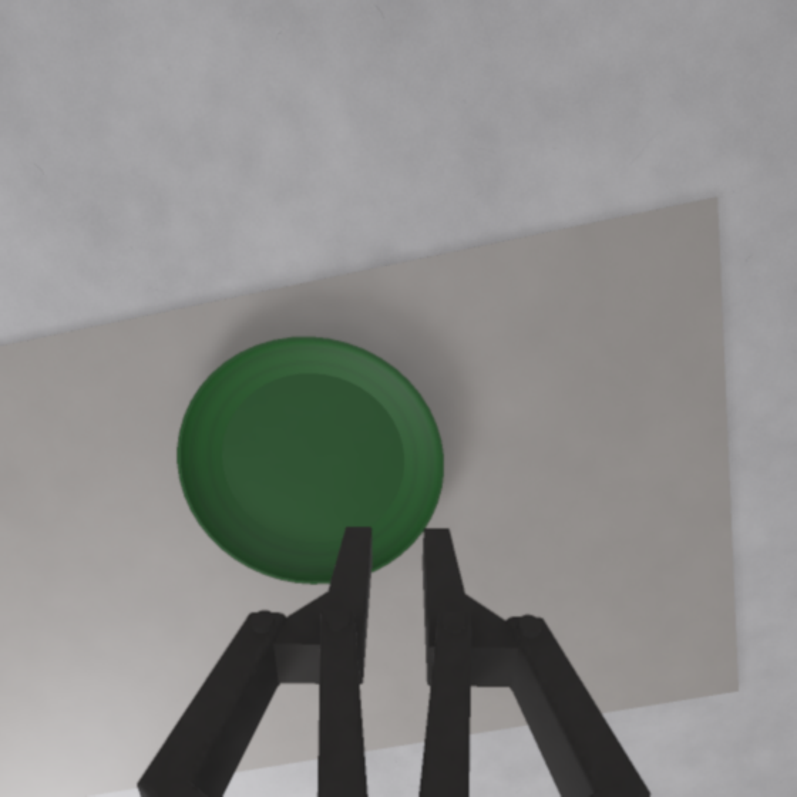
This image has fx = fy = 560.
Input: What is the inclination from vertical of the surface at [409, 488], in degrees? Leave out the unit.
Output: 70
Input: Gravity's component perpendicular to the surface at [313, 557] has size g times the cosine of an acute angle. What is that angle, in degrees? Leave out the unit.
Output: 22
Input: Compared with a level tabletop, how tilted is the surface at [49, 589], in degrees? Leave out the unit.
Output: 0
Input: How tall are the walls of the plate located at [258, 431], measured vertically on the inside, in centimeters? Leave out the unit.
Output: 0.9
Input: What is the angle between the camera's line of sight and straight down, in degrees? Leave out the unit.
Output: 16
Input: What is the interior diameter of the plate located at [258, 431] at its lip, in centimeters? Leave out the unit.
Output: 13.2
